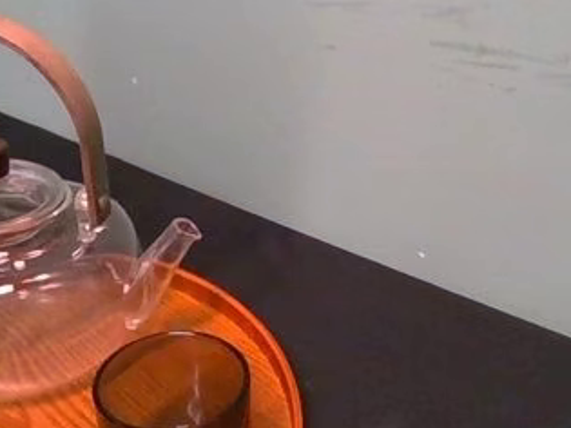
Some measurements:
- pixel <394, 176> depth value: 492 mm
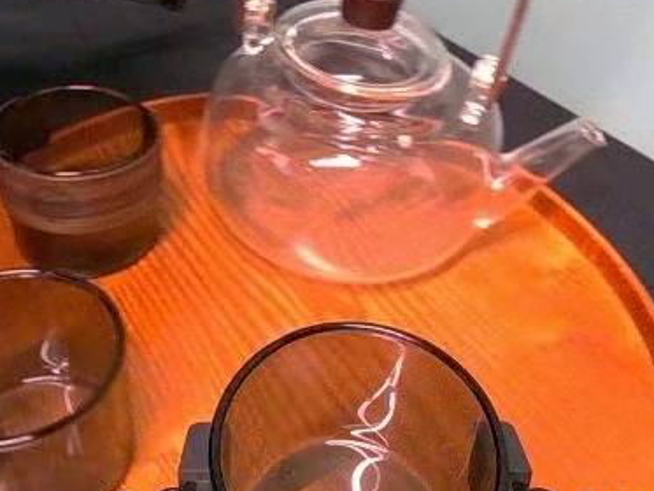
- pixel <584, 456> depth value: 269 mm
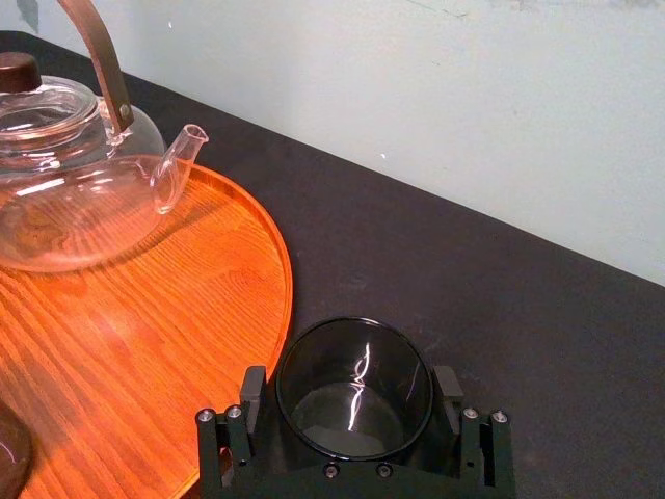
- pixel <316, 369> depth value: 196 mm
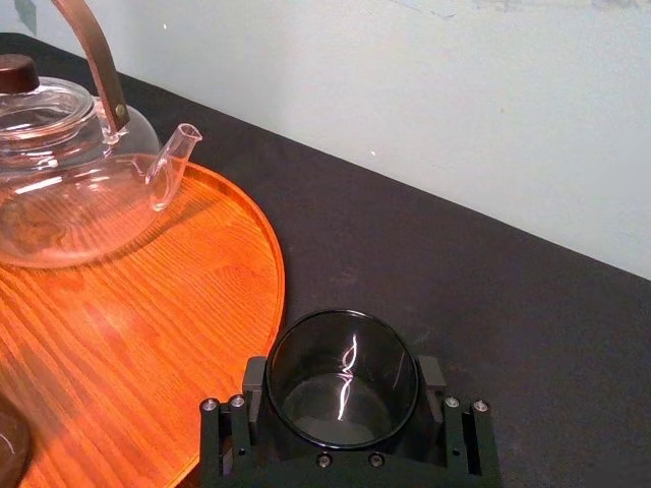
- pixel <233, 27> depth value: 414 mm
